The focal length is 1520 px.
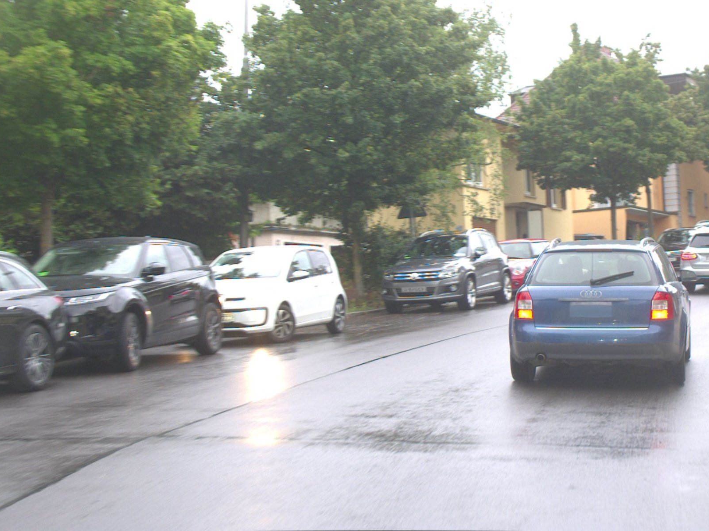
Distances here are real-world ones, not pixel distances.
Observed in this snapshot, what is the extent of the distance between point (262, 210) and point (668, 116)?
22.5 m

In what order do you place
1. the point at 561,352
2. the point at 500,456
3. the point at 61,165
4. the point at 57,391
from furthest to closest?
the point at 61,165
the point at 57,391
the point at 561,352
the point at 500,456

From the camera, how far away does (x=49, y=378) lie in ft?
51.2

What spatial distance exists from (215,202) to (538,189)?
2837 cm

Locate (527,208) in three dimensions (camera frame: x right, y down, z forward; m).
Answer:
(6.44, -2.11, 56.41)

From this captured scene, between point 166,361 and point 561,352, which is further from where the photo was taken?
point 166,361

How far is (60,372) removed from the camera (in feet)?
51.8

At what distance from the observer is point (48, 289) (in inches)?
627

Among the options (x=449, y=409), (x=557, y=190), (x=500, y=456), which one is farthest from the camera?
(x=557, y=190)

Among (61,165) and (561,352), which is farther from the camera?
(61,165)

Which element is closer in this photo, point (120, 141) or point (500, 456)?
point (500, 456)

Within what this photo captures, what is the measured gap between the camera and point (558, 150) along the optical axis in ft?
183

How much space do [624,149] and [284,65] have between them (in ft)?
74.9

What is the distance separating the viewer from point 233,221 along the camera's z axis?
116 feet

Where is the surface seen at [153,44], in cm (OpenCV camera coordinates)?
(-292, -319, 2211)

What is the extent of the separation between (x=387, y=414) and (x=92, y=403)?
3.11m

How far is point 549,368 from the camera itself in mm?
14352

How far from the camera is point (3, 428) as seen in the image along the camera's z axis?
12316 millimetres

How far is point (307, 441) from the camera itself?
11060 mm

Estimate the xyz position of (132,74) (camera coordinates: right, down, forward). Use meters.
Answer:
(-3.15, -2.70, 21.61)

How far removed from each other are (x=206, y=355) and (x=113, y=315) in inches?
107

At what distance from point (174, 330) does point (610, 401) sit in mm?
6627

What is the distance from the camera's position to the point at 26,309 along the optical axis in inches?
604
